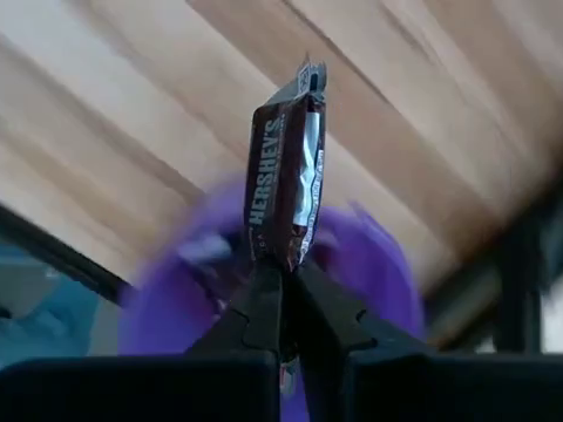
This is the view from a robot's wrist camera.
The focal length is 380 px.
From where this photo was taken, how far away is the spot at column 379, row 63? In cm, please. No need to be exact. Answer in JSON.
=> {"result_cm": 26}
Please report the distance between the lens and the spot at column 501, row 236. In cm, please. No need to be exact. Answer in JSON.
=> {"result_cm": 34}
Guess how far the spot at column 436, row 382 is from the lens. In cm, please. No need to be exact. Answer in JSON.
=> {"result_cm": 4}
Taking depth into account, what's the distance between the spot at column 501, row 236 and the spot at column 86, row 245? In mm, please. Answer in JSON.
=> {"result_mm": 343}
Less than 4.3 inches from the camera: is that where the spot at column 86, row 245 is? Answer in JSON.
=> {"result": false}
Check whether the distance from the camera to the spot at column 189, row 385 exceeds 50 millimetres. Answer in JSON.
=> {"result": false}
